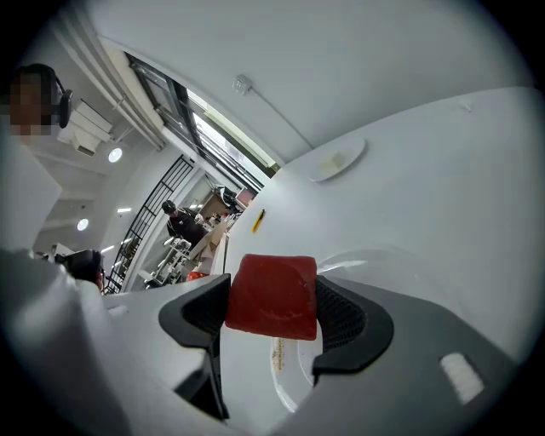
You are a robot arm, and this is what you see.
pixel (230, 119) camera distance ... 80.2 cm
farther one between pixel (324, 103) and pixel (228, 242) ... pixel (228, 242)
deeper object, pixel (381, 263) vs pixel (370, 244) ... pixel (370, 244)
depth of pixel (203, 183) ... 504.3 cm
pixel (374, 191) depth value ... 14.6 cm
